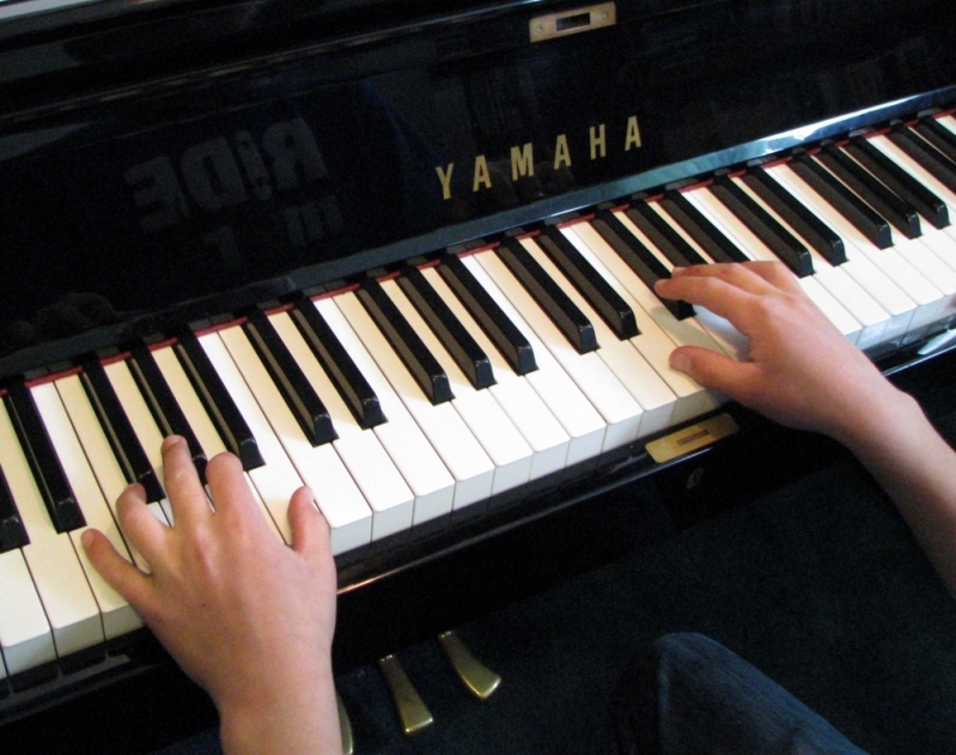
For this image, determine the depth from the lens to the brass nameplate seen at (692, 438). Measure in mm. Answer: 781
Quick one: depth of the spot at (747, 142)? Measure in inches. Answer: 34.3
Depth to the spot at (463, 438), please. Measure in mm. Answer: 724
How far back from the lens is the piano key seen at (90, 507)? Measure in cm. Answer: 68.7
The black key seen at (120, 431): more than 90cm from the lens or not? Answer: No.
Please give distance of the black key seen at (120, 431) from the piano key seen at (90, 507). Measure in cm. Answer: 4.3
